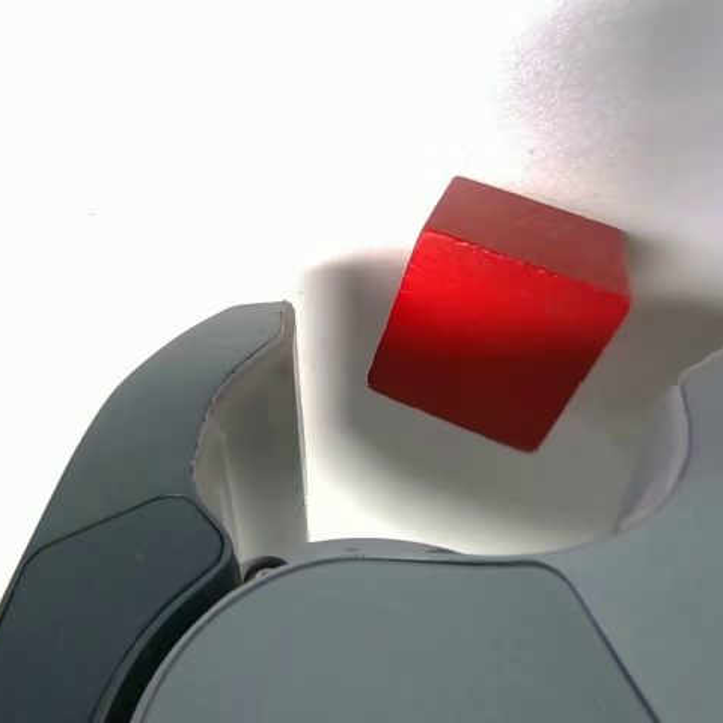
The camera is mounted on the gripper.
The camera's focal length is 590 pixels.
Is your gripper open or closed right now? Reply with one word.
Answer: Open
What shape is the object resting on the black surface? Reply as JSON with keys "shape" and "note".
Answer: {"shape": "cube", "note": "The surface is white, not black."}
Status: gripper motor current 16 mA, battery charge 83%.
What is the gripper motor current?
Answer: The gripper motor current is 16 mA.
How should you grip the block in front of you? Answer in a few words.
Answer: Align jaws with opposite flat faces.
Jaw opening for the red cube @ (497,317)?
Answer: Looks like 4 centimetres.
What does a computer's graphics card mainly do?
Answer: It renders images and video for output to a display.
